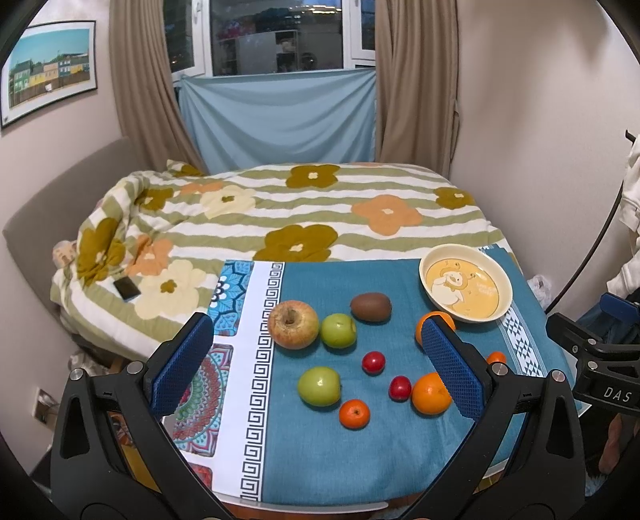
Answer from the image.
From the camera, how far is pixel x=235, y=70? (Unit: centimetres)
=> 123.0 centimetres
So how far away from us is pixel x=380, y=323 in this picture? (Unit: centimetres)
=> 37.5 centimetres
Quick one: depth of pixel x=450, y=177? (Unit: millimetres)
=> 1437 millimetres
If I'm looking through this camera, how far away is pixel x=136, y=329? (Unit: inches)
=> 21.4 inches
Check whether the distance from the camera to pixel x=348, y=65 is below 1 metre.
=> no
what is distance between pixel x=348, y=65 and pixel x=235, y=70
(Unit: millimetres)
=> 722 millimetres
